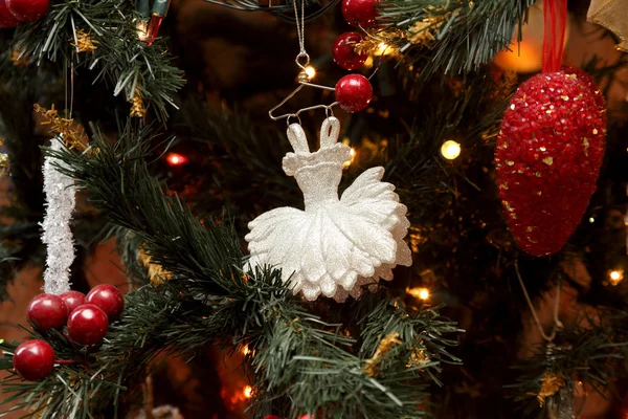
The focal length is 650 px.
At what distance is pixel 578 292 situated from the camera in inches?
28.2

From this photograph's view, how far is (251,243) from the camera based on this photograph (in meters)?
0.49

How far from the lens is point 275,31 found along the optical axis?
744mm

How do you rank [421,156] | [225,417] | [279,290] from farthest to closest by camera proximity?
[225,417] → [421,156] → [279,290]

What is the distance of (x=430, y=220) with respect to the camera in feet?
2.25

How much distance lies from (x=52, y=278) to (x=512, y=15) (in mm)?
406

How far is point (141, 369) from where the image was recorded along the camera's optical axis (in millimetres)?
490

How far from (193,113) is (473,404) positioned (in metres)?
0.45

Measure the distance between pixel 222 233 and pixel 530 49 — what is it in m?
0.39

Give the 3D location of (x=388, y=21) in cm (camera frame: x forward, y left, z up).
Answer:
(46, -5, 13)

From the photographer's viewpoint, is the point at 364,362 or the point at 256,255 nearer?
the point at 364,362

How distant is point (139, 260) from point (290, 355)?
12.8 inches

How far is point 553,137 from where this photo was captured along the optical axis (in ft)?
1.40

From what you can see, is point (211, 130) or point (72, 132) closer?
point (72, 132)

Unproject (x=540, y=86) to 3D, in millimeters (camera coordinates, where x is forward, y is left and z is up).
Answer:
(439, -153, 83)

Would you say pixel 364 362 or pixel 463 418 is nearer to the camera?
pixel 364 362

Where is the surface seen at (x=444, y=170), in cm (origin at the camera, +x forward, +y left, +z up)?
(62, -12, 4)

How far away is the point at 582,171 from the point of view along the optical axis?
434mm

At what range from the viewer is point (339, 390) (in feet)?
1.17

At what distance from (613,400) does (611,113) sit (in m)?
0.32

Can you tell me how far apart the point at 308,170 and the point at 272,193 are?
195mm

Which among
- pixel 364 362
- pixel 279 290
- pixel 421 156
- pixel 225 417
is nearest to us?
pixel 364 362

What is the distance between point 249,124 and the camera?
702 mm
